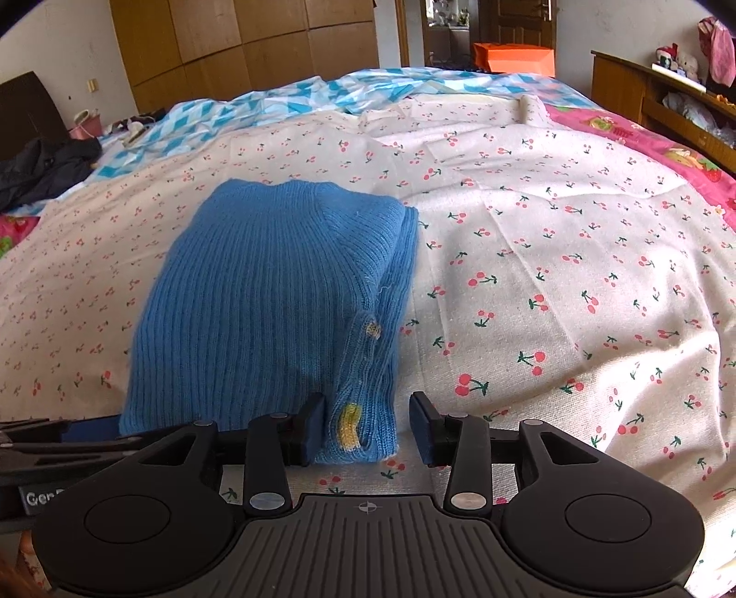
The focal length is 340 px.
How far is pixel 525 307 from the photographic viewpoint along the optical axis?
19.0 centimetres

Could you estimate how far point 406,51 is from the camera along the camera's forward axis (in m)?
2.10

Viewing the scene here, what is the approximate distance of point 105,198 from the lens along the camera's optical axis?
1.582 feet

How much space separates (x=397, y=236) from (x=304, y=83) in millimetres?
1038

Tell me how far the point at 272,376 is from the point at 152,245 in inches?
10.82

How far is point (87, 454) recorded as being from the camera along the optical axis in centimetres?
8.2

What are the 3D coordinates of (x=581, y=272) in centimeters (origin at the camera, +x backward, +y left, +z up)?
(-20.6, -14.9, 3.2)

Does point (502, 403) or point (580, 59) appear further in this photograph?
point (580, 59)

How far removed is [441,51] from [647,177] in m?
4.73

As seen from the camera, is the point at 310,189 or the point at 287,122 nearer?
the point at 310,189

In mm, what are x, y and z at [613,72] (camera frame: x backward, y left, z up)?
(-861, -1016, 1023)

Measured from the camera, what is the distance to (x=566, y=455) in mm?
70

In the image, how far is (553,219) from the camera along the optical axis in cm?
25.3

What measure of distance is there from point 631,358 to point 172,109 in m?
1.39

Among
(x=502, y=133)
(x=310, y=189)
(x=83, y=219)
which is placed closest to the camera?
(x=310, y=189)

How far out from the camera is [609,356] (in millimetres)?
153

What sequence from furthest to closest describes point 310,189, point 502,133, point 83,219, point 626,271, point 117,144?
point 117,144
point 83,219
point 502,133
point 310,189
point 626,271

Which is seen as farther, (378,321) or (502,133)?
(502,133)

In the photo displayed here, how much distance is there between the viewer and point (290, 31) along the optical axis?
4.948 feet

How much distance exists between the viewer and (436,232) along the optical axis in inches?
10.48

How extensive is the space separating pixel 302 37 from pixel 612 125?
76.60 inches

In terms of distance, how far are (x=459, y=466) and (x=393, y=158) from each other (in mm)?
341

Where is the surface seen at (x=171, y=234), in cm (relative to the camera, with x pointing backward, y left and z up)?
(-32.8, 21.9, 9.3)
